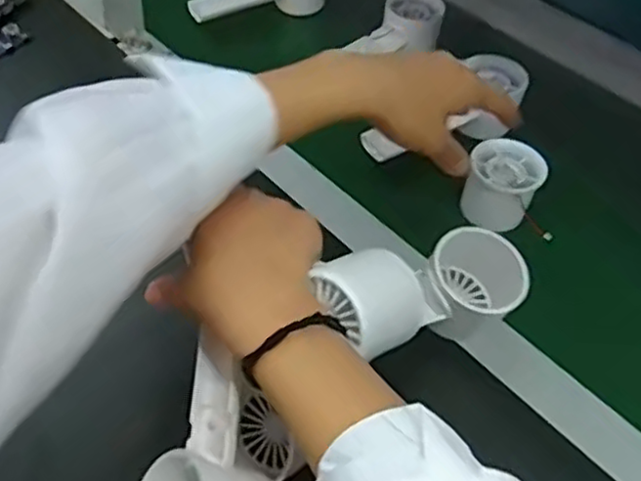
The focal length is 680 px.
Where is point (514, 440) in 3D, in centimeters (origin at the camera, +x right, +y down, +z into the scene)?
(21.6, 22.3, 80.4)

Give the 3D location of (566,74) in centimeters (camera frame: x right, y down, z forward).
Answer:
(30.0, -20.4, 85.8)

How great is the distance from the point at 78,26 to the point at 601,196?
64.5 cm

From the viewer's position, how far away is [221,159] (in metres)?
0.327

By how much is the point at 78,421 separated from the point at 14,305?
0.199 meters

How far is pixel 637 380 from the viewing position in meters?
0.841

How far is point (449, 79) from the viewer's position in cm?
41.8

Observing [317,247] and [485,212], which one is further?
[485,212]

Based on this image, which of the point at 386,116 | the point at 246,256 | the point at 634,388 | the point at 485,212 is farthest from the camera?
the point at 634,388

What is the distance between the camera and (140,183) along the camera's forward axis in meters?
0.300

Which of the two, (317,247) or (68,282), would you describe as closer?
(68,282)

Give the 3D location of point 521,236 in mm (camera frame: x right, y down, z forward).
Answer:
(252, -7, 891)

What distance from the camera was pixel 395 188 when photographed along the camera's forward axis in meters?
0.600

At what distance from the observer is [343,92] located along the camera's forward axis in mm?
379

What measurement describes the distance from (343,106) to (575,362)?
61.4cm

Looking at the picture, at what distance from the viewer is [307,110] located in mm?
370

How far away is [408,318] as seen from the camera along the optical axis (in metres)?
0.365

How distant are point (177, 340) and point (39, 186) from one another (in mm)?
200

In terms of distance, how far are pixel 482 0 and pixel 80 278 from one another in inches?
27.63

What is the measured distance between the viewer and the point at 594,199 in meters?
0.872

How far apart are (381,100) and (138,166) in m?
0.153

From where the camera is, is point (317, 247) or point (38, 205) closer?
point (38, 205)

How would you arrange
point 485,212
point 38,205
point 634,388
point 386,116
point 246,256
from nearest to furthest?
point 38,205 < point 246,256 < point 386,116 < point 485,212 < point 634,388
